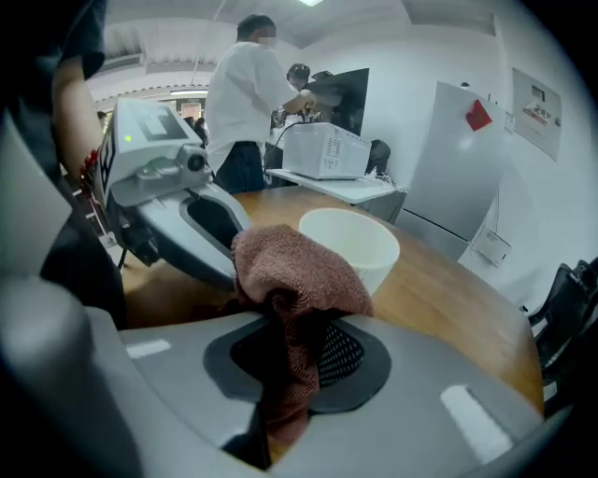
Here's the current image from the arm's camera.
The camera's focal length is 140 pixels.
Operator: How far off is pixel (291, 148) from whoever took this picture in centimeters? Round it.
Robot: ~67 centimeters
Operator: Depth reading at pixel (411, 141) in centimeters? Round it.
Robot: ~94 centimeters
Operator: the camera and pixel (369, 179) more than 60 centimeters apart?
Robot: yes
